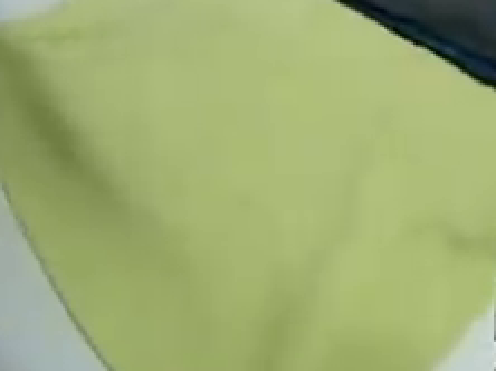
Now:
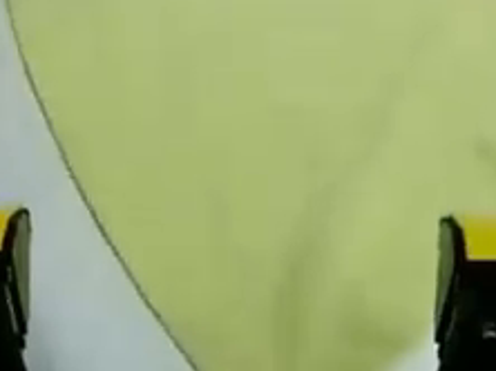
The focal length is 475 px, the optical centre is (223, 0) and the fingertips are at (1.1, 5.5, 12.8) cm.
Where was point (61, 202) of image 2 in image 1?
[46, 314]
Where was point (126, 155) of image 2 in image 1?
[101, 269]
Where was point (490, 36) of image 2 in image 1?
[444, 115]
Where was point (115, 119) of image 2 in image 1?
[88, 237]
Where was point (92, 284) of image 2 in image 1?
out of view
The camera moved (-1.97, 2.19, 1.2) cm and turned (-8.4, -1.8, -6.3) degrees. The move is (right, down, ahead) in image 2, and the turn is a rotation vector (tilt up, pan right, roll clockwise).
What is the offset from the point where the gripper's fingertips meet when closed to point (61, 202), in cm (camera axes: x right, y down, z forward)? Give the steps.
Same point in image 1: (46, 314)
Lens distortion: too large to triangulate
Depth by eye: about 17.9 cm
Right of the camera: about -6.8 cm
Down from the camera: about 8.5 cm
From the fingertips = (right, down, depth) - fingertips = (-6.8, 8.5, 17.9) - (1.1, 5.5, 12.8) = (-7.9, 3.0, 5.1) cm
Would the fingertips close on that exact spot? no
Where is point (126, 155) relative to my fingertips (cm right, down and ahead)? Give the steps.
Same point in image 1: (101, 269)
Lens distortion: too large to triangulate
Depth by eye: about 19.4 cm
Right of the camera: about -4.2 cm
Down from the camera: about 6.6 cm
From the fingertips = (right, down, depth) - fingertips = (-4.2, 6.6, 19.4) - (1.1, 5.5, 12.8) = (-5.3, 1.1, 6.6) cm
Would the fingertips close on that exact spot? no
